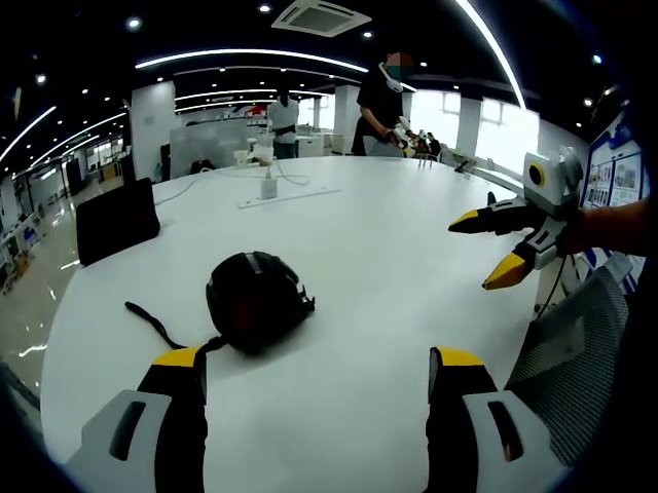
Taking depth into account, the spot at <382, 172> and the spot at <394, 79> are 989 mm apart.
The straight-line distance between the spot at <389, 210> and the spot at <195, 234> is 454 mm.
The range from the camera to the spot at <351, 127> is 5554 mm.
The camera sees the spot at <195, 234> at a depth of 385 mm.
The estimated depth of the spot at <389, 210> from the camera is 529 mm.
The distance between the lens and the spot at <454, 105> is 3806 mm.
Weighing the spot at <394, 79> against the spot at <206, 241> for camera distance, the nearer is the spot at <206, 241>.
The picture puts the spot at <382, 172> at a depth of 958 mm.
